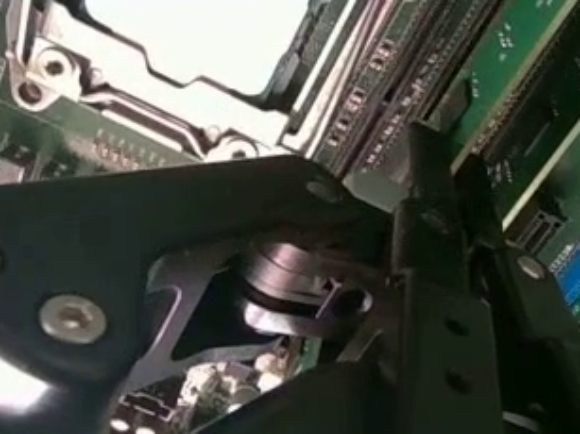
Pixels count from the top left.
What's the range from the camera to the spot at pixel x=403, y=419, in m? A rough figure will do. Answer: ~0.07 m
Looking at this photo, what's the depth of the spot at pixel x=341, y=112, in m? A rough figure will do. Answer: ~0.18 m
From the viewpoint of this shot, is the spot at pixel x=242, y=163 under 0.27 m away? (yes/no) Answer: yes
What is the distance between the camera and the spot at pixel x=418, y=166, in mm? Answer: ~142 mm
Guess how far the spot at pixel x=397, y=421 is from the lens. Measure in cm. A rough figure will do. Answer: ~7 cm
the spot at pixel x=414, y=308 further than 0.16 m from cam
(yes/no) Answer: no
